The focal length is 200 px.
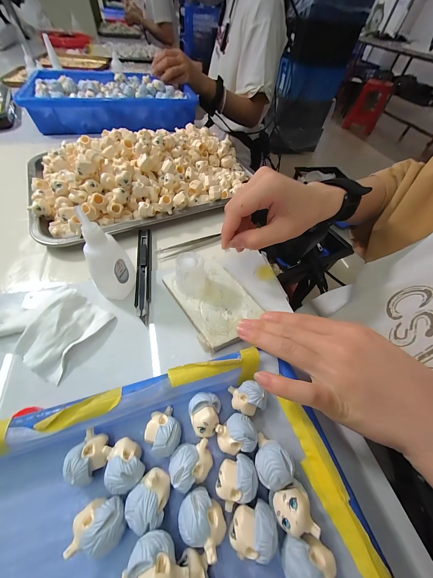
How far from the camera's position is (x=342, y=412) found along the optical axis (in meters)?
0.132

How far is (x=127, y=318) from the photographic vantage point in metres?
0.212

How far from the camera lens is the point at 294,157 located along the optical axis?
2.100 meters

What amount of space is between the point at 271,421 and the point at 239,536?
65mm

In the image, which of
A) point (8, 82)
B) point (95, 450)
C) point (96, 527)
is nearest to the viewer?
point (96, 527)

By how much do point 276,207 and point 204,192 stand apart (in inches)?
7.11

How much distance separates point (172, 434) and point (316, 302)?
36.6 centimetres

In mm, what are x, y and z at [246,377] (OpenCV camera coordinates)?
(25, 74, 169)

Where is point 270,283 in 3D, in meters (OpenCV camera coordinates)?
(0.066, -0.006, 0.251)

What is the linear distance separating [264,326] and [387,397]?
9.2cm

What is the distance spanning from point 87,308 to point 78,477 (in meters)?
0.138

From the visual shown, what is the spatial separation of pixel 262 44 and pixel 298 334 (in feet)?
2.803

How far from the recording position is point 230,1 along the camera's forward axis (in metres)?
0.596

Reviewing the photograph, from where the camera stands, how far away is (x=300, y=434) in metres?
0.144

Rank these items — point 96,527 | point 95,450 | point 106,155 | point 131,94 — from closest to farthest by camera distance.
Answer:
point 96,527 < point 95,450 < point 106,155 < point 131,94

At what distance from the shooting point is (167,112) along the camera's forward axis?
472 millimetres

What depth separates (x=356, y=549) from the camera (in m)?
0.112

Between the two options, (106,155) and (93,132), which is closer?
(106,155)

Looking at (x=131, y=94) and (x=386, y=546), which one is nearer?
(x=386, y=546)

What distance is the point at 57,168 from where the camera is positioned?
29.2 centimetres

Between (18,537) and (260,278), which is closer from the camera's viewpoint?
(18,537)

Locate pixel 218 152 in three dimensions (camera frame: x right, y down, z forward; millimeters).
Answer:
(3, -242, 361)

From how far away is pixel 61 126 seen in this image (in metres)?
0.442
